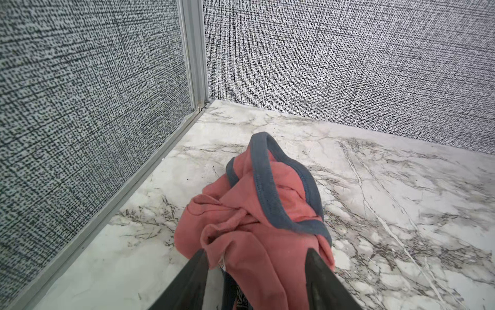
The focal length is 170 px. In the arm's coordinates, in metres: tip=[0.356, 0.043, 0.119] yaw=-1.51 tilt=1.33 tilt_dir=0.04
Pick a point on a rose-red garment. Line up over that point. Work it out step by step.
Rose-red garment: at (253, 220)
Going straight down, the gripper lands at: (247, 288)
Offset right in the image ≈ 0.004 m
Offset up in the image ≈ 0.048 m
Image right, in the arm's axes = (cos(yaw), sin(yaw)) = (cos(-1.51), sin(-1.51)) = (0.061, -0.998)
Image up, in the arm's axes = (-sin(yaw), cos(yaw)) = (0.998, 0.061)
Move = offset right × image right + offset up × image up = 0.004 × (0.061, -0.998) + 0.048 × (0.998, 0.061) = (0.048, -0.001) m
Target = tip + move = (0.356, 0.043) + (0.048, -0.001) = (0.404, 0.042) m
Length of the move = √(0.048² + (-0.001)²) = 0.048 m
Lined up before the move (within 0.02 m)? 0.048 ≥ 0.02, so no
